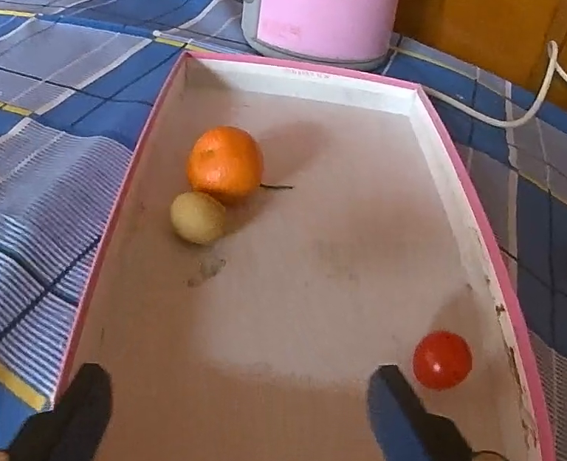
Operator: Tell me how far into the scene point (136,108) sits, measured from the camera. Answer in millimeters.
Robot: About 302 millimeters.
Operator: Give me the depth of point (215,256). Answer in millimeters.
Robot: Somewhere near 221 millimeters.
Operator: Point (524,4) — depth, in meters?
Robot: Estimated at 0.432 meters.
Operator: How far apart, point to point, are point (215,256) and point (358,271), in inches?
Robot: Close to 2.8 inches.
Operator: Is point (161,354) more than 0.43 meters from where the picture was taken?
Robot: no
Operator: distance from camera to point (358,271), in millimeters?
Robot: 229 millimeters from the camera.
